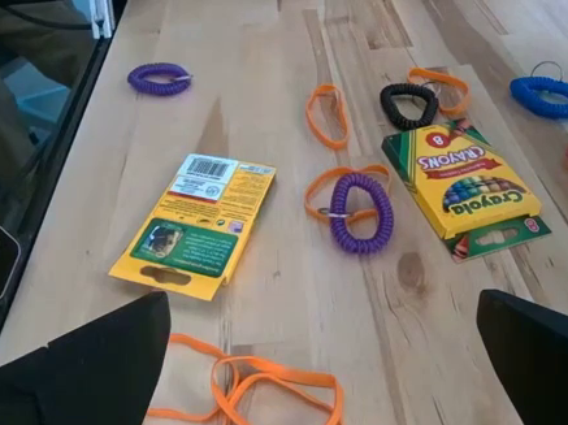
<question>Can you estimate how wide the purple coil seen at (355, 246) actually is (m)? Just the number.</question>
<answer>0.041</answer>
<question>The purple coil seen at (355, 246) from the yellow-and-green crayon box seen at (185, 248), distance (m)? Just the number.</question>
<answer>0.108</answer>
